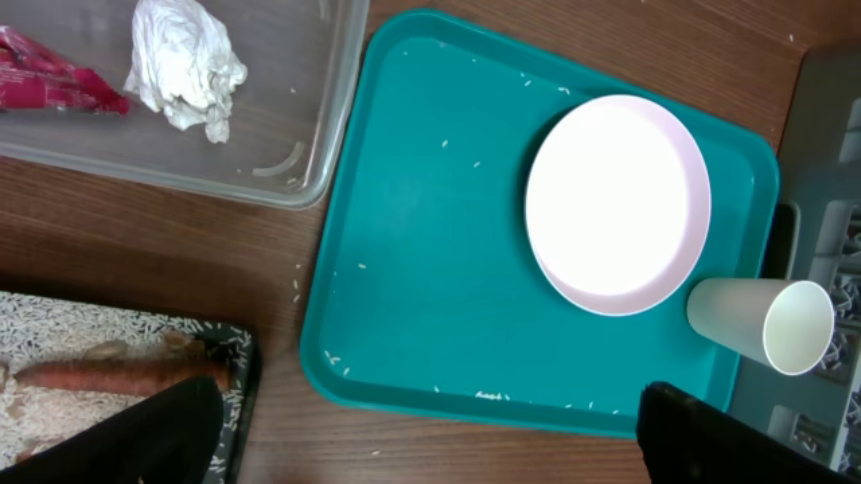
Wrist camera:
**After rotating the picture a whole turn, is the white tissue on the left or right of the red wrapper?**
right

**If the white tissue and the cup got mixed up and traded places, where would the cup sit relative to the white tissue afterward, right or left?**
left

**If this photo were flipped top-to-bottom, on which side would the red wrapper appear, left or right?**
left

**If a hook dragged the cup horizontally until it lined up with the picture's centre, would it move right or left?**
left

